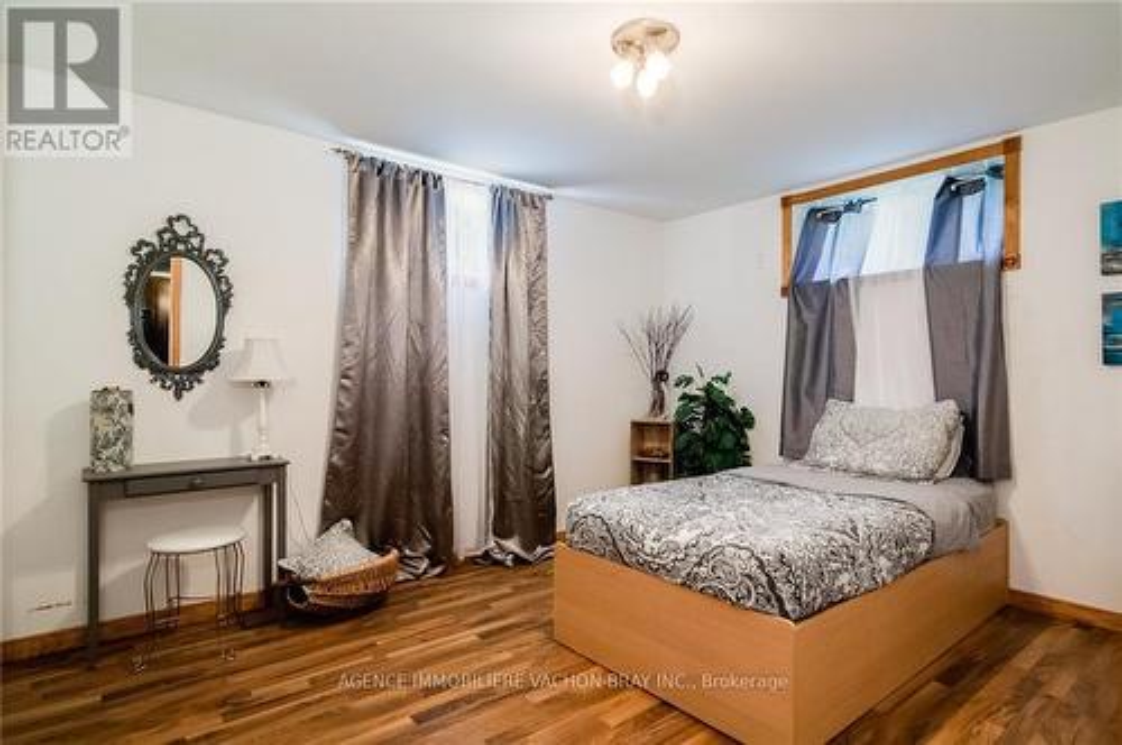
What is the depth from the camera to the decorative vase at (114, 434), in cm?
250.4
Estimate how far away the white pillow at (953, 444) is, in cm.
299.6
